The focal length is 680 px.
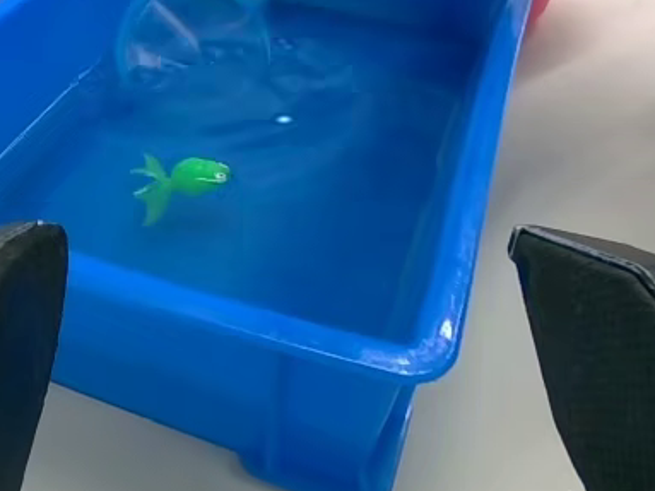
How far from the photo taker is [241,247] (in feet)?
0.81

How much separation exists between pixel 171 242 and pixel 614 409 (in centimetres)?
19.0

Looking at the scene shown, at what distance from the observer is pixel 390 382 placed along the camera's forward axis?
148mm

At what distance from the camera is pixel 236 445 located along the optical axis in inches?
7.88

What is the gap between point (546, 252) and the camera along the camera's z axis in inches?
3.70

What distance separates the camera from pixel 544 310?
94 millimetres

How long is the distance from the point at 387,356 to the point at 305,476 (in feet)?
0.22

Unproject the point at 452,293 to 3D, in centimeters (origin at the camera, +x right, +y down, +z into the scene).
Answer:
(2.9, 1.2, 16.4)

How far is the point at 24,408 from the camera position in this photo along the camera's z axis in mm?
71

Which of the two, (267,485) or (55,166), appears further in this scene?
(55,166)

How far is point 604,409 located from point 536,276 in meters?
0.02

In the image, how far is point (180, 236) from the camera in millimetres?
247

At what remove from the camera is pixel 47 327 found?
8.2 cm

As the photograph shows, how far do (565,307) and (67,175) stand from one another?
8.81 inches

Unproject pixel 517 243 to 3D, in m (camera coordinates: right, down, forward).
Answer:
(0.027, 0.000, 0.102)

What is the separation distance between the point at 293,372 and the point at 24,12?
18.1 cm

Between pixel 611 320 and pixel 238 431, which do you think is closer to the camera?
pixel 611 320

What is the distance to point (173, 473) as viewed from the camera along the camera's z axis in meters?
0.20

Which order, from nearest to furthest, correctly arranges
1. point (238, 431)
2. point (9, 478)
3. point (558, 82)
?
point (9, 478), point (238, 431), point (558, 82)

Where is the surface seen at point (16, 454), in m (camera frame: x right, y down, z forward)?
(-0.034, 0.023, 0.068)

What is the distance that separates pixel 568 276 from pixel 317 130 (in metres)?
0.22

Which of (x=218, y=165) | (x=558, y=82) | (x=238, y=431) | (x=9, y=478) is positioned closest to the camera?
(x=9, y=478)

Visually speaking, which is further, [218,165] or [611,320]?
[218,165]
